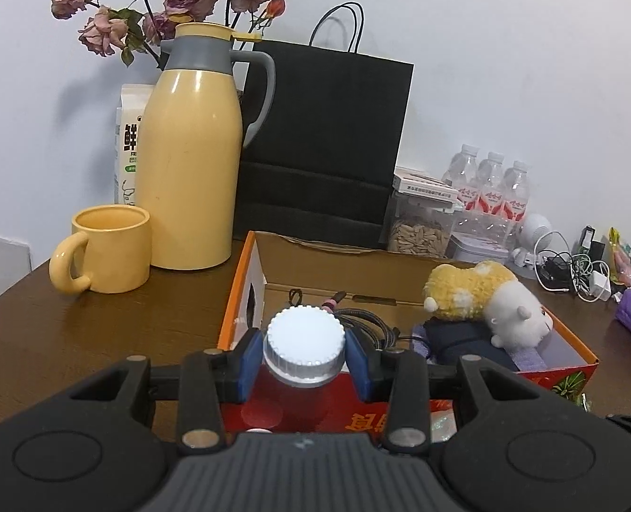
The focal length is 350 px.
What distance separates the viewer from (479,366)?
92 millimetres

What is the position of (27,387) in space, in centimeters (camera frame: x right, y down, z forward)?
(-22.4, 10.5, 19.2)

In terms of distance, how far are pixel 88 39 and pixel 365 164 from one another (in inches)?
17.60

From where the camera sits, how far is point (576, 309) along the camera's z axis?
0.533m

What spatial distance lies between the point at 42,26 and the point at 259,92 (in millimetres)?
600

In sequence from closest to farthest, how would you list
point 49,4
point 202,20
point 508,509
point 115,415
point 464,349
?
point 508,509 < point 115,415 < point 464,349 < point 202,20 < point 49,4

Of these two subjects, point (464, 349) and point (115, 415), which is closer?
point (115, 415)

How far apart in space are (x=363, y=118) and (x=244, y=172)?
201 millimetres

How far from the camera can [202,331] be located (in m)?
0.322

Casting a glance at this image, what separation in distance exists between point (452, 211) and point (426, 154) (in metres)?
0.167

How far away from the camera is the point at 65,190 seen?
2.087 ft

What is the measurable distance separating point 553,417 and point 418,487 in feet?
0.120

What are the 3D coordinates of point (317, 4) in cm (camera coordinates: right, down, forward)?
(0.7, -45.7, 52.1)

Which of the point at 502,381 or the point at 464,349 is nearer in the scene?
the point at 502,381

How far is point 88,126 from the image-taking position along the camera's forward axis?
0.589 metres

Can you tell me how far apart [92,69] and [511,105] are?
0.865m

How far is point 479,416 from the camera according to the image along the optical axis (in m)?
0.064

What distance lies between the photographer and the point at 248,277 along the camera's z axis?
30.9 cm

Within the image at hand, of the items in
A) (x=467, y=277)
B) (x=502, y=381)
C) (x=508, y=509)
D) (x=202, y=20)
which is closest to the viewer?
(x=508, y=509)

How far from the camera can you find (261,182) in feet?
1.761

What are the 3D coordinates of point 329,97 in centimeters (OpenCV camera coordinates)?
(2.2, -24.0, 49.6)

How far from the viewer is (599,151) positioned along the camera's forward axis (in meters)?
0.615
